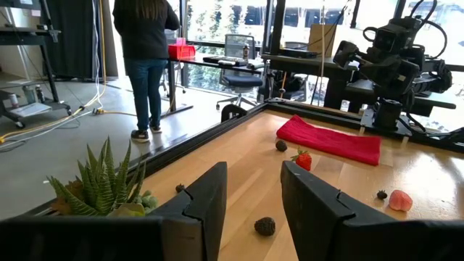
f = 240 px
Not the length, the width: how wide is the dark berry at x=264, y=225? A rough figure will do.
Something like 3 centimeters.
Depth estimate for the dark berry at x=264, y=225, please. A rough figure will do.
That's 32 centimeters.
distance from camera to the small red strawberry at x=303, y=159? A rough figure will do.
Depth: 47 centimeters.
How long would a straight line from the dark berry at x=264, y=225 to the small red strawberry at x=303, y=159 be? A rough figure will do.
Roughly 19 centimeters in a straight line.
